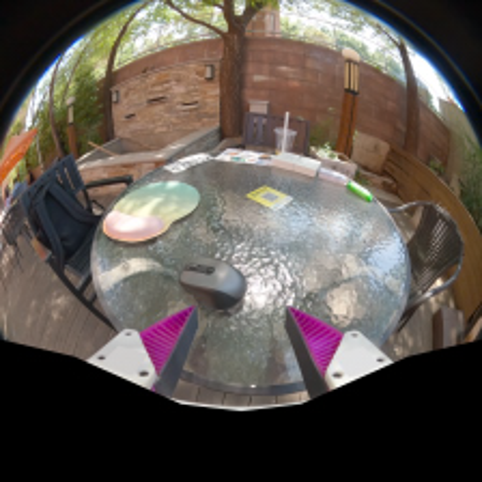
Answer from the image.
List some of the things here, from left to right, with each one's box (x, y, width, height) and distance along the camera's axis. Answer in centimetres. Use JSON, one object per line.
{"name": "pastel mouse pad", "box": [103, 181, 97, 62], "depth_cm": 38.2}
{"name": "black computer mouse", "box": [179, 258, 68, 52], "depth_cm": 22.0}
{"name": "black metal chair", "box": [243, 112, 67, 43], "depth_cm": 119.3}
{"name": "yellow square card", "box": [247, 185, 46, 26], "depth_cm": 44.4}
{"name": "white box", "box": [271, 153, 50, 23], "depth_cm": 56.3}
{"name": "clear plastic cup", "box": [273, 127, 24, 26], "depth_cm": 62.3}
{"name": "green marker", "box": [346, 181, 26, 21], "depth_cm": 49.8}

